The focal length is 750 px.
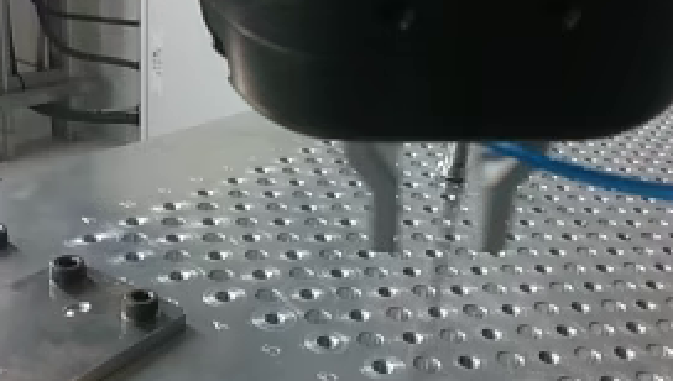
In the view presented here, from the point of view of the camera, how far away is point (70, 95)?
6.956 feet

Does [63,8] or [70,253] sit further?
[63,8]

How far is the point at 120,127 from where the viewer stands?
2.19 metres

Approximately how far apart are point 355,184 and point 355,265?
85 millimetres

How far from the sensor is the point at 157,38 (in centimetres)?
174.1

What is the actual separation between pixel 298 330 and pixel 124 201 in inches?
4.30

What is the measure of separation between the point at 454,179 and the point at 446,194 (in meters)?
0.02

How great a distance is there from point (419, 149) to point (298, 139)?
0.221 feet

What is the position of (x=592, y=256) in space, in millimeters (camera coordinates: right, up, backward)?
(110, -28, -316)

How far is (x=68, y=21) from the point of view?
6.808ft

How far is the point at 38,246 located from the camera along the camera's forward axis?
0.878 ft

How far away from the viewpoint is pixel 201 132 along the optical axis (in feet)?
1.30

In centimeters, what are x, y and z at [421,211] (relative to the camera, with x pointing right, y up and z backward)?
(3.8, -0.9, -33.4)

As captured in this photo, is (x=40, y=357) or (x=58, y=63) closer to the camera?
(x=40, y=357)

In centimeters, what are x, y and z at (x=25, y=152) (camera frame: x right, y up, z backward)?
(-82.5, 10.2, -206.7)

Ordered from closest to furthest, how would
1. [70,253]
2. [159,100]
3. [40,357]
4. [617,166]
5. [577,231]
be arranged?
[40,357], [70,253], [577,231], [617,166], [159,100]

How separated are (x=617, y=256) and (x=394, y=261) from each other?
102mm

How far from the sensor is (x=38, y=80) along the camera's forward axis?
2050 millimetres

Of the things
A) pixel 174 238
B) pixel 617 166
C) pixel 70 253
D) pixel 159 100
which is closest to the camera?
pixel 70 253

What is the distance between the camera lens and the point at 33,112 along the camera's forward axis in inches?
83.44

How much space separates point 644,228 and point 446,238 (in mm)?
104

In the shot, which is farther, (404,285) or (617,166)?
(617,166)

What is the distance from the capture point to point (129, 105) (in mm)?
2132
